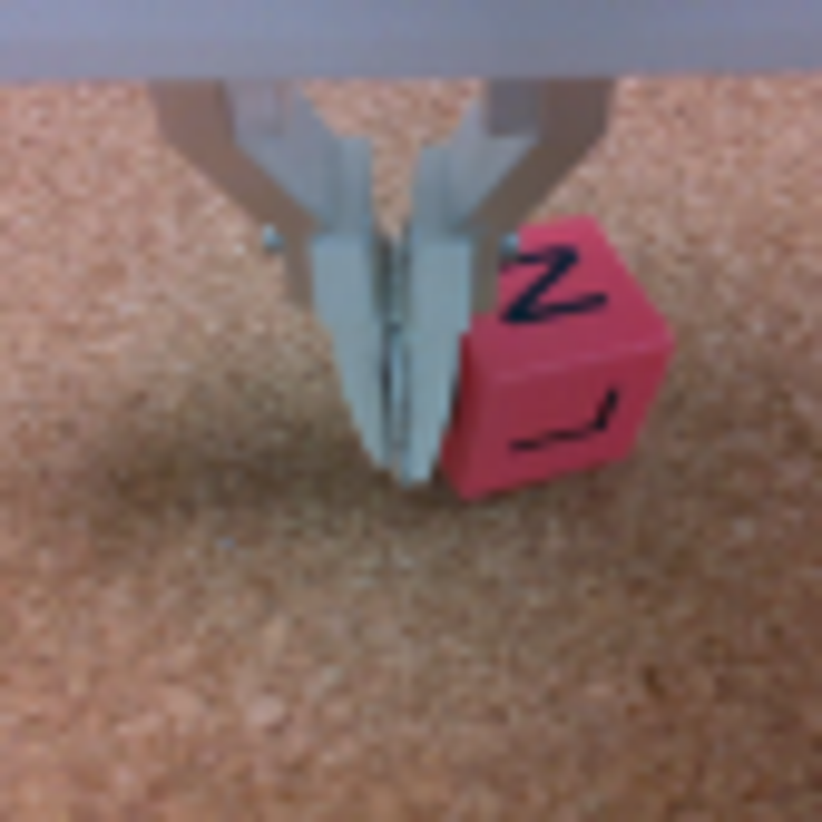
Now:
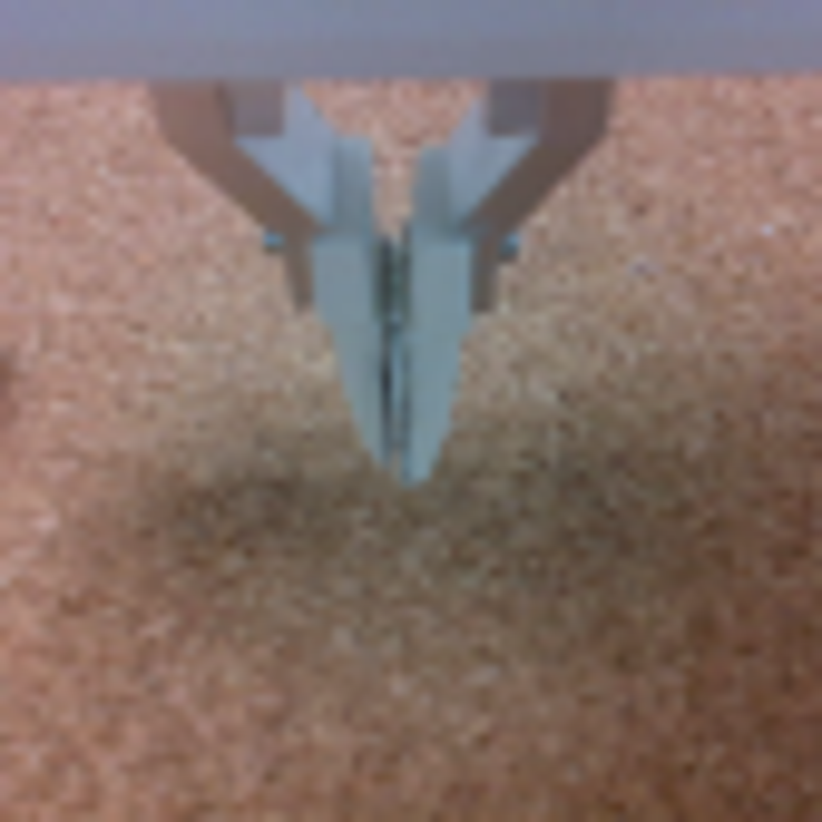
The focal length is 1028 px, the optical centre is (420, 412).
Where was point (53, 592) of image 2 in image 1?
out of view
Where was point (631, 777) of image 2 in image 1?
out of view
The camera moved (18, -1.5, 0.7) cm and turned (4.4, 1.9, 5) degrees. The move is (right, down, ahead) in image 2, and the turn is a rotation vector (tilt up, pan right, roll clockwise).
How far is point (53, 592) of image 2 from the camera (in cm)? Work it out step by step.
Same point in image 1: out of view, so can't triangulate
Depth by eye ≈ 18.9 cm
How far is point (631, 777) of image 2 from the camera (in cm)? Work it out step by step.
Same point in image 1: out of view, so can't triangulate
Depth by eye ≈ 16.1 cm
